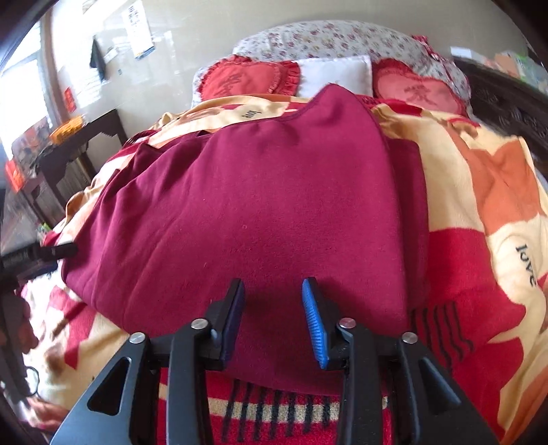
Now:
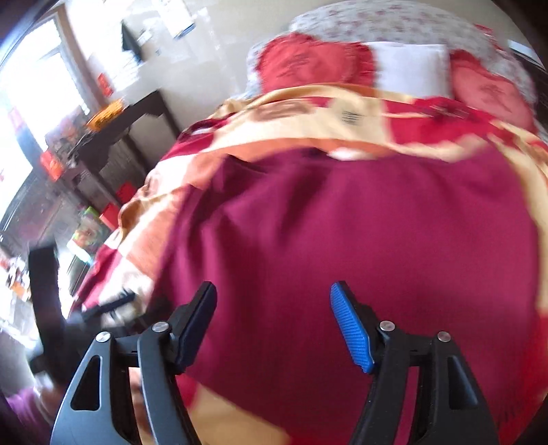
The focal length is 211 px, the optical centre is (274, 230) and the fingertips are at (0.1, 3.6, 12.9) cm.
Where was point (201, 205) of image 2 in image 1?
[120, 178]
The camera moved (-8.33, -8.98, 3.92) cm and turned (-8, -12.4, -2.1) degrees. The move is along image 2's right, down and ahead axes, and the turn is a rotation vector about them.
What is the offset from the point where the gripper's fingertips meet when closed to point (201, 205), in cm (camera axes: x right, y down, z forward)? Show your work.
In image 1: (120, 178)
Lens distortion: too large to triangulate
Depth by eye ~ 23.2 cm
Right of the camera ~ -8.4 cm
Down from the camera ~ -2.9 cm
Offset = (right, down, depth) - fingertips = (-8.4, -2.9, 23.2) - (0.1, 3.6, 12.9) = (-8.5, -6.5, 10.3) cm
Between the fingers? no
